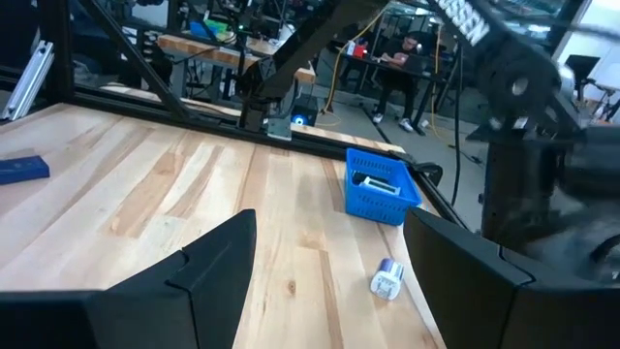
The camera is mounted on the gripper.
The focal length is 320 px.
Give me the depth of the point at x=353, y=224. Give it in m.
0.476

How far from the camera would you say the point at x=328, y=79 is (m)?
4.438

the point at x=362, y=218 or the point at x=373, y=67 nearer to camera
point at x=362, y=218

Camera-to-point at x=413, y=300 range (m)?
0.367

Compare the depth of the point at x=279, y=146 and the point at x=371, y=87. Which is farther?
point at x=371, y=87

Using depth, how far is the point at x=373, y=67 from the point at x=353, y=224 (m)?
4.193

